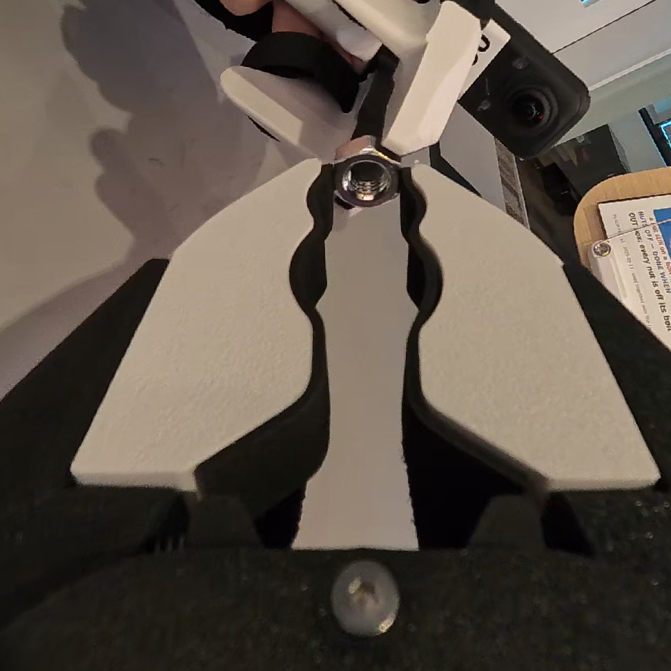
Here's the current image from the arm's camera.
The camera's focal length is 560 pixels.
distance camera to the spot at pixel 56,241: 235 millimetres.
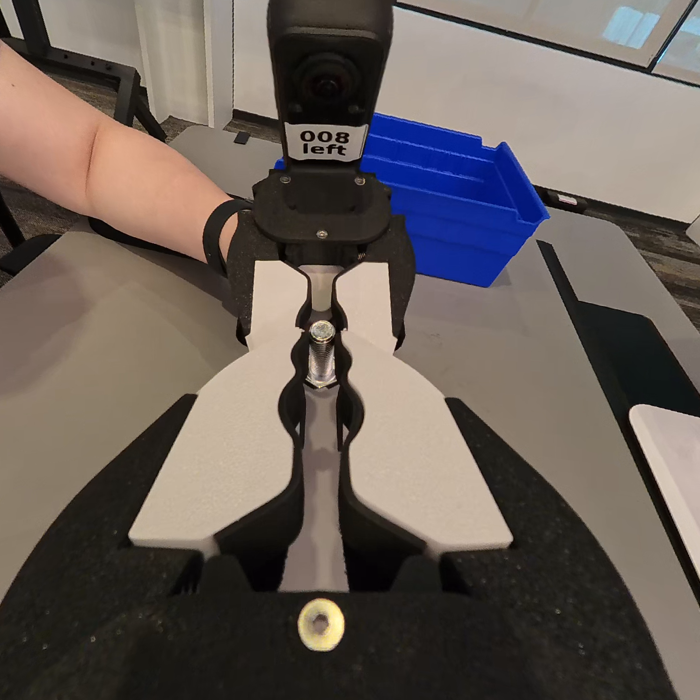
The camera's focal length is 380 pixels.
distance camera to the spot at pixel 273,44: 136 millimetres.
